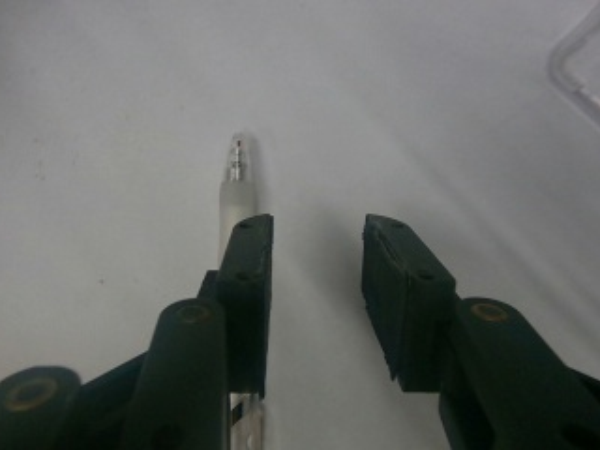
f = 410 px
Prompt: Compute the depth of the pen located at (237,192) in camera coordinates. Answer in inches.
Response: 5.4

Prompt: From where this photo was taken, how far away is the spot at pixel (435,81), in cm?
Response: 12.6

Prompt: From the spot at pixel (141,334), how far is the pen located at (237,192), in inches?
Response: 2.6

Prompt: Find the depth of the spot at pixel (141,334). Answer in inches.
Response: 5.8

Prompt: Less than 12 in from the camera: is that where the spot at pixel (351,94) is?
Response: yep

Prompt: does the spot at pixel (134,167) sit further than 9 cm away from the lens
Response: yep

